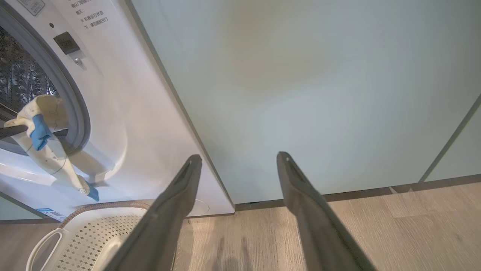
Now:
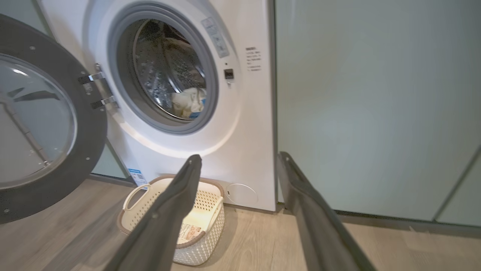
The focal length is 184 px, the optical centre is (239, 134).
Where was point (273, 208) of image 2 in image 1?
[231, 211]
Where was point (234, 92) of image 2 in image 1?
[94, 74]
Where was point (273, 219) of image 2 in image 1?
[235, 219]
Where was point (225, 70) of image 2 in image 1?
[58, 39]
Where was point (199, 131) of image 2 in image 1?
[86, 145]
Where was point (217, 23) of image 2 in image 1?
out of view
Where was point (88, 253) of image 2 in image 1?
out of view
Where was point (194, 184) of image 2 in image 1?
on the gripper
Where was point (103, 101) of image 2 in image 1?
out of view
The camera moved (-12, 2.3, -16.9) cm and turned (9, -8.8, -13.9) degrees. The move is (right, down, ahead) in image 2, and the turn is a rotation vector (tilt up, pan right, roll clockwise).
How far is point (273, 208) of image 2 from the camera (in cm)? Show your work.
In image 1: (231, 211)
Lens distortion: small
Without the rotation = (231, 211) rotated by (-9, 8.8, 13.9) degrees = (236, 246)
Parallax in y = 246 - 208 = 38 px
Pixels from centre = 246 - 134 = 112 px
Depth = (focal length * move down - pixels from centre * move ahead) / parallax = (184 * 2.3 - 112 * (-16.9)) / 38 = (423.2 - (-1892.8)) / 38 = 2316 / 38 = 60.9 cm
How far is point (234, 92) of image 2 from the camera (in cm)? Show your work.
In image 1: (94, 74)
Lens distortion: small
Without the rotation = (94, 74) rotated by (-9, 8.8, 13.9) degrees = (153, 83)
Parallax in x = 153 - 234 = -81 px
Pixels from centre = 153 - 239 = -86 px
Depth = (focal length * move right - pixels from centre * move ahead) / parallax = (184 * (-12) - (-86) * (-16.9)) / (-81) = (-2208 - 1453.4) / (-81) = -3661.4 / (-81) = 45.2 cm
